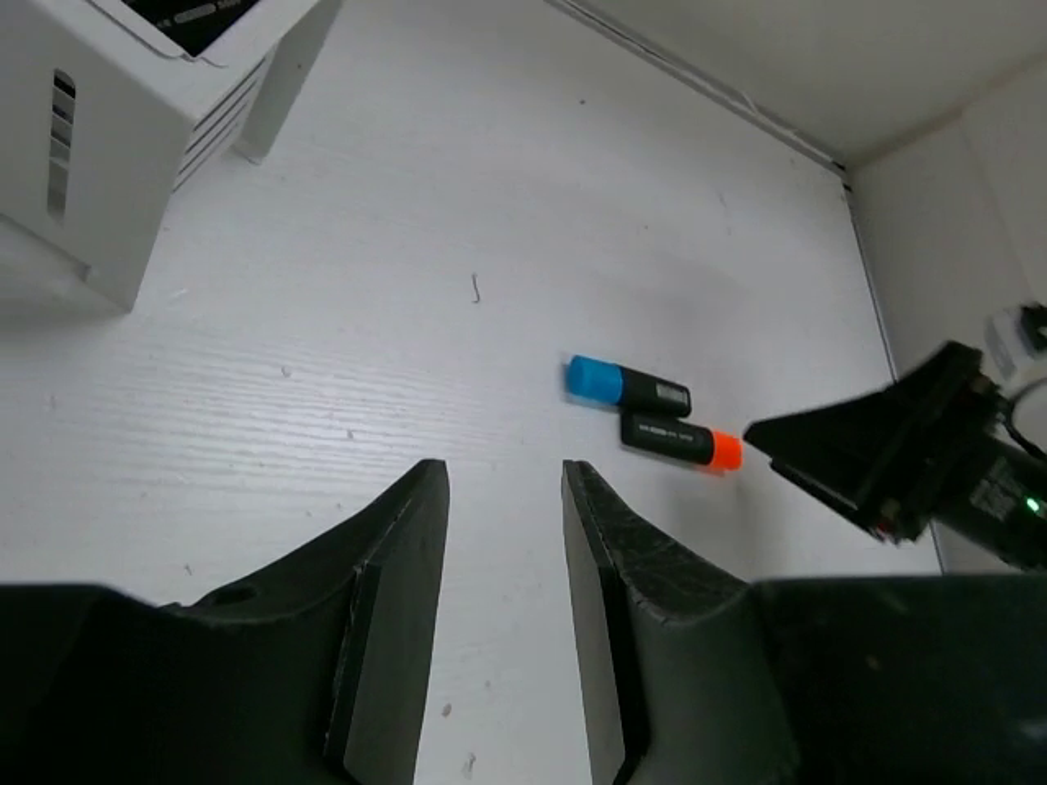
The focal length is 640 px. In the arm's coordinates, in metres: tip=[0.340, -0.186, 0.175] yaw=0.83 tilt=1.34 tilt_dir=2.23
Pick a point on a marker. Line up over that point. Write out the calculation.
Marker: pixel (594, 380)
Where the gripper would land: (291, 559)
Gap right in the image ≈ 0.160 m
Gap up in the image ≈ 0.120 m
Image right, in the arm's axes = (cos(yaw), sin(yaw)) = (cos(0.83), sin(0.83)) = (0.675, 0.738)
Image up, in the arm's axes = (-sin(yaw), cos(yaw)) = (-0.738, 0.675)
Move = gap right × image right + gap up × image up = 0.160 × (0.675, 0.738) + 0.120 × (-0.738, 0.675) = (0.019, 0.199) m
Goal = tip + move = (0.340, -0.186) + (0.019, 0.199) = (0.359, 0.013) m
Length of the move = √(0.019² + 0.199²) = 0.200 m
Lined up already (within 0.02 m)? 0.200 ≥ 0.02, so no
